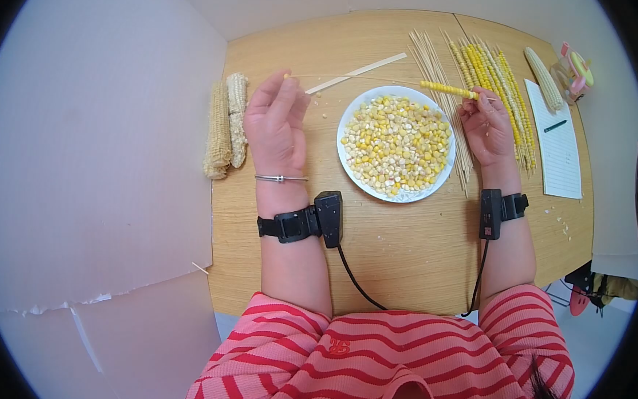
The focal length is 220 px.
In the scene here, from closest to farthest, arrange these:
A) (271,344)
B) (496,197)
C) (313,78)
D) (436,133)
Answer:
(271,344) → (496,197) → (436,133) → (313,78)

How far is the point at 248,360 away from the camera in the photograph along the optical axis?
158 millimetres

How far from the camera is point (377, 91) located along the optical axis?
12.49 inches

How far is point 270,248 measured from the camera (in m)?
0.28

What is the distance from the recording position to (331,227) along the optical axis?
280mm

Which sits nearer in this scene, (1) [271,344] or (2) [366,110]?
(1) [271,344]

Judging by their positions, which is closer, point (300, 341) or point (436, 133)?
point (300, 341)

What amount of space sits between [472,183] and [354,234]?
215mm

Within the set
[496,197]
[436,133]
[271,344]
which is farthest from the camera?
[436,133]

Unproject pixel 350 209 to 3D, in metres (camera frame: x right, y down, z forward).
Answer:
(0.048, 0.015, 0.344)

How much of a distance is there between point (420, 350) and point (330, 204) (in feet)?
0.72

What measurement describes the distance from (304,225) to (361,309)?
0.18 metres

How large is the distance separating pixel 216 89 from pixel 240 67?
0.11 m

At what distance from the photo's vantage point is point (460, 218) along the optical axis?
31.1cm

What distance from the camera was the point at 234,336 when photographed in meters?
0.21

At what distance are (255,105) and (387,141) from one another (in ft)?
0.61

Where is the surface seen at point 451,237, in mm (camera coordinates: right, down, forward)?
(212, 62, 311)

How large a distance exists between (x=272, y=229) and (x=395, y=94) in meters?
0.28

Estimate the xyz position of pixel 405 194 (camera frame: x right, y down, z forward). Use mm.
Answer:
(124, -7, 306)

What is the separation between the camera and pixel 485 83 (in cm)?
28.9

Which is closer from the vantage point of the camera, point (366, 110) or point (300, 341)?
point (300, 341)

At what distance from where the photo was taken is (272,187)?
255mm

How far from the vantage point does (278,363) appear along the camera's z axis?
0.554 feet
